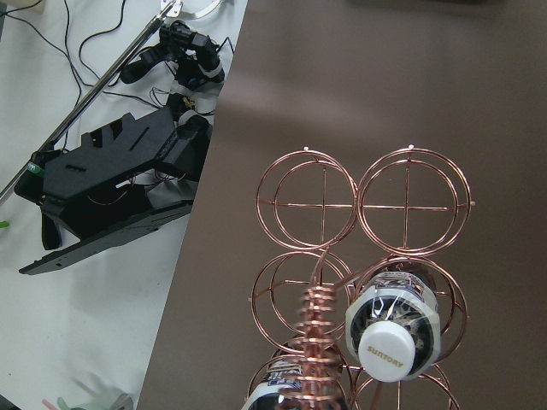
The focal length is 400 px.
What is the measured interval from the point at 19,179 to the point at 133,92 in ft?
0.95

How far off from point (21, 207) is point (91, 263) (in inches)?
9.99

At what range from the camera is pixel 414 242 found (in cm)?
53.8

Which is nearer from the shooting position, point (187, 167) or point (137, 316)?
point (187, 167)

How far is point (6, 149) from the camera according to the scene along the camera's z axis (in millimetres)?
955

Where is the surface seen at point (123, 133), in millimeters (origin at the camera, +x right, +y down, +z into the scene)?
(-260, -127, 687)

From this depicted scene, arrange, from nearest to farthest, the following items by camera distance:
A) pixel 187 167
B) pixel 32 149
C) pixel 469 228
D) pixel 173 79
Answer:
pixel 469 228 → pixel 187 167 → pixel 173 79 → pixel 32 149

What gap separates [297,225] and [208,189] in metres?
0.16

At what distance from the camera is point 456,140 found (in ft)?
1.69

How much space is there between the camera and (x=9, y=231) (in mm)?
967

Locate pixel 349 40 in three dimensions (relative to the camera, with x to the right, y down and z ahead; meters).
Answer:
(0.107, -0.236, 0.561)

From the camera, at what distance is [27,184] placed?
0.80 meters

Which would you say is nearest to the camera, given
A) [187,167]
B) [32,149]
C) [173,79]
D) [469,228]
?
[469,228]

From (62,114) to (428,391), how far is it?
2.946 ft

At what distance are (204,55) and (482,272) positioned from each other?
53.1 cm

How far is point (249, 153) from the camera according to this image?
24.34 inches

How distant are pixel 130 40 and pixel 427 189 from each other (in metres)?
0.67

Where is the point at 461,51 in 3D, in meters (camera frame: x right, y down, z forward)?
(0.242, -0.201, 0.511)

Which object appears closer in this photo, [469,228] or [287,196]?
[469,228]

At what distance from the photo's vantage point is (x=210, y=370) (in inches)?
25.67

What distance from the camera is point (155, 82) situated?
802 millimetres

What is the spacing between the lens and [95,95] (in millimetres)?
811

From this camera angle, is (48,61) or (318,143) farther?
(48,61)
